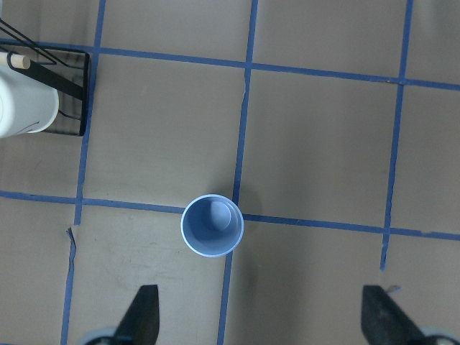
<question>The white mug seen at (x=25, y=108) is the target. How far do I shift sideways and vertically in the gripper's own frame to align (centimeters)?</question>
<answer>Left: 25.4 centimeters, up: 10.8 centimeters</answer>
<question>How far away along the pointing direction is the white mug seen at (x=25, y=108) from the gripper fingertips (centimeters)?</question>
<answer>23.8 centimeters</answer>
